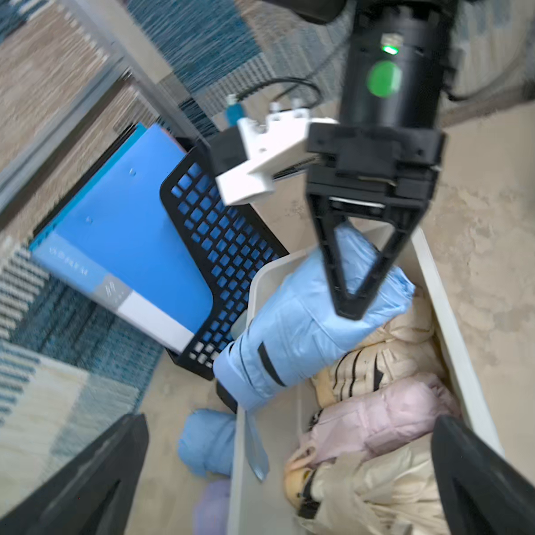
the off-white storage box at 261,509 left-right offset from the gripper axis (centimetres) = 2.4 to the left
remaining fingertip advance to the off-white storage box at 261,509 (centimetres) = 7.4
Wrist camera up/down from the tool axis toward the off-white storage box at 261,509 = down
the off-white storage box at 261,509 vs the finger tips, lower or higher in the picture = lower
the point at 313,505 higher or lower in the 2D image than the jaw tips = lower
